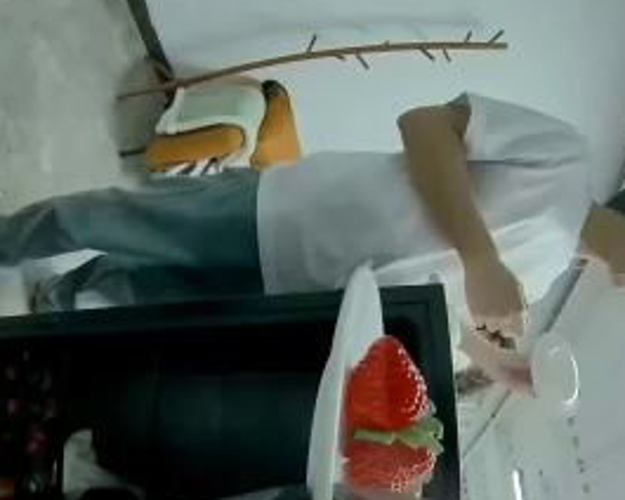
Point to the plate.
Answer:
(333, 425)

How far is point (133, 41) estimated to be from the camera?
1.533 metres

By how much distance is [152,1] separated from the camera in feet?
4.925

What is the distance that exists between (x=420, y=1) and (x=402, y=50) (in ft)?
0.827

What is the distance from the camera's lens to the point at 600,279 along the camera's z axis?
7.713ft

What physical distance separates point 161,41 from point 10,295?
143.4 cm

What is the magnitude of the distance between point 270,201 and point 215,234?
0.334ft

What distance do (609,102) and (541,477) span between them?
12.305 feet

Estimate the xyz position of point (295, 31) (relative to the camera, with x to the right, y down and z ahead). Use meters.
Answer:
(-0.077, -1.043, 1.615)

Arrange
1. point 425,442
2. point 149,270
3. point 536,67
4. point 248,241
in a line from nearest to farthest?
point 425,442 < point 248,241 < point 149,270 < point 536,67

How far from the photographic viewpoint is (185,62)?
1710 millimetres

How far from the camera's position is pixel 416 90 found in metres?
1.741

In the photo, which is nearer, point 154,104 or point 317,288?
point 317,288

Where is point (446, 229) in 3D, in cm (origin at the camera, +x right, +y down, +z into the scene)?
(19.1, -3.2, 49.6)

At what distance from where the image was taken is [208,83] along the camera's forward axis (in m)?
1.560

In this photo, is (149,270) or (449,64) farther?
(449,64)

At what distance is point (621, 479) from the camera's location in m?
1.815

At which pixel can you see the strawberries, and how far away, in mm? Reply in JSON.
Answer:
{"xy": [387, 416], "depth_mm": 116}

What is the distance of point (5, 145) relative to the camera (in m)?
0.842
